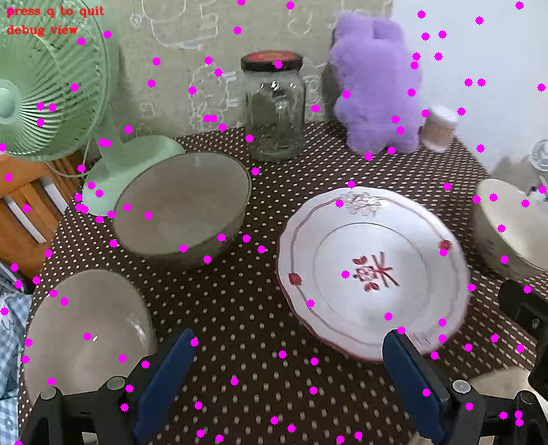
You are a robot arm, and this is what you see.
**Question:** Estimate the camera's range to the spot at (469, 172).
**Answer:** 344 millimeters

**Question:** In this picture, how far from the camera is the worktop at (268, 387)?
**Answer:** 170 millimeters

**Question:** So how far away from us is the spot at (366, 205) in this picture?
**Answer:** 258 millimeters

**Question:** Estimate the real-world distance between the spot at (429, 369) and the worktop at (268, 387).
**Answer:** 138 millimeters

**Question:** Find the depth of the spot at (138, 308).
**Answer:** 143 millimeters

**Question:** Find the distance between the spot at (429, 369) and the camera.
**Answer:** 69 millimeters

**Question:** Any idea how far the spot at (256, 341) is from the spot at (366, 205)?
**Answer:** 168 millimeters

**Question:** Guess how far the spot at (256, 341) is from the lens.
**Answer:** 194 millimeters

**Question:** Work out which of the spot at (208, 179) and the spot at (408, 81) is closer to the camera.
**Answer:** The spot at (208, 179)

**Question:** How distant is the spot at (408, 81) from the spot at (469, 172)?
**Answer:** 181 millimeters

